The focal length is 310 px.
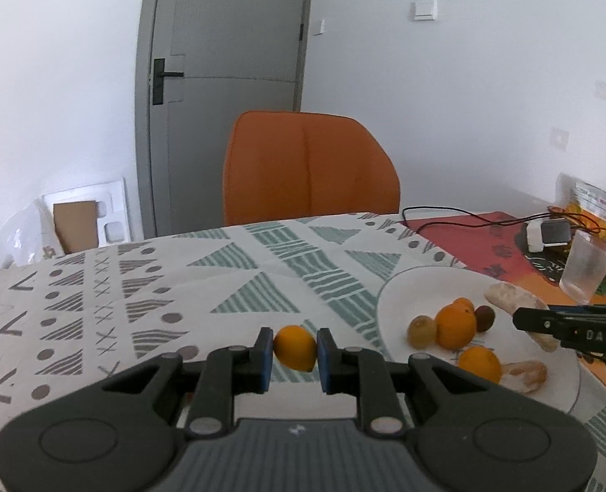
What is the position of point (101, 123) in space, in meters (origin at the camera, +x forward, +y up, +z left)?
(1.141, 0.591, 0.939)

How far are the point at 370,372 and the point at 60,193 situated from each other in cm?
163.1

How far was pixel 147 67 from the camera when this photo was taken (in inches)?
44.40

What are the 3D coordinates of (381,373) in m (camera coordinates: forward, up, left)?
(0.084, -0.038, -0.024)

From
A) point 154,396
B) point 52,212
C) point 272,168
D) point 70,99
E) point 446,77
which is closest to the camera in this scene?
point 154,396

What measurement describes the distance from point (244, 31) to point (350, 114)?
715mm

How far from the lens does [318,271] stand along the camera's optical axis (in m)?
0.336

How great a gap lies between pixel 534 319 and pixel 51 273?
486mm

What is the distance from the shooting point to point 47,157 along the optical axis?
1.048 meters

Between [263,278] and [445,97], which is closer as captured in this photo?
[263,278]

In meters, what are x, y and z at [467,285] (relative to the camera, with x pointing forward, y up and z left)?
(0.294, -0.040, -0.175)

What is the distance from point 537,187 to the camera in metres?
0.638

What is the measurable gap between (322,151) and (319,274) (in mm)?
496

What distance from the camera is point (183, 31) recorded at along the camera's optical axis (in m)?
1.130

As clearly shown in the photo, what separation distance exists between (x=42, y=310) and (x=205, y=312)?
181 millimetres

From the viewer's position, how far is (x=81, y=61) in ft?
3.118

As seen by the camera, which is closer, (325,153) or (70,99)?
(325,153)

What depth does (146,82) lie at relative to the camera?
1159 mm

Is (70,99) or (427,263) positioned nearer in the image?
(427,263)

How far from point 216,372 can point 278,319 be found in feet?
0.592

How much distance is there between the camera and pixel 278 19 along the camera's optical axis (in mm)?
1318

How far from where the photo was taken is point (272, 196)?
0.657 metres

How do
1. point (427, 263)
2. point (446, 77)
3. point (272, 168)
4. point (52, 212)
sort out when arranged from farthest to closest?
point (52, 212)
point (446, 77)
point (272, 168)
point (427, 263)
